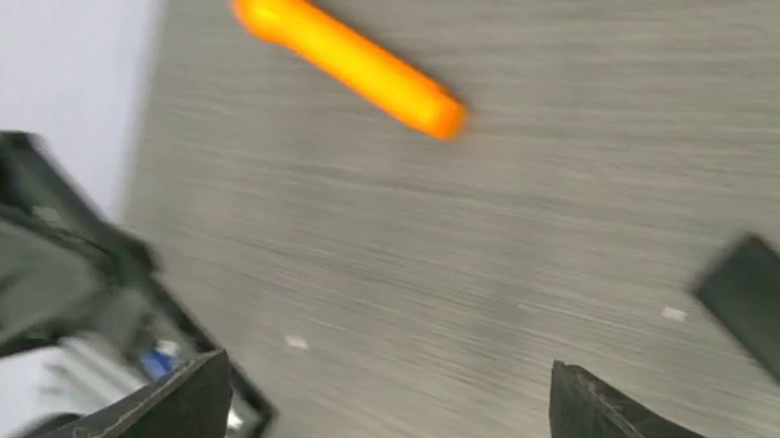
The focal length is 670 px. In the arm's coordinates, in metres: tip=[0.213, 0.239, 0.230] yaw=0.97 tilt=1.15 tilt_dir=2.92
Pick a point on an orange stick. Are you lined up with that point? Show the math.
Orange stick: at (274, 10)
Where the gripper would land if lowered vertically: (695, 381)
Gap right in the image: about -0.263 m
Gap up in the image: about 0.266 m
Image right, in the arm's axes = (cos(yaw), sin(yaw)) = (cos(0.97), sin(0.97)) = (0.565, 0.825)
Image up, in the arm's axes = (-sin(yaw), cos(yaw)) = (-0.825, 0.565)
Move = gap right * image right + gap up * image up = -0.263 * (0.565, 0.825) + 0.266 * (-0.825, 0.565) = (-0.368, -0.067) m
New position = tip + move = (0.213, 0.239) + (-0.368, -0.067) = (-0.155, 0.172) m
Distance to move = sqrt((-0.368)^2 + (-0.067)^2) = 0.374 m
Lined up (within 0.02 m)? 0.374 >= 0.02, so no
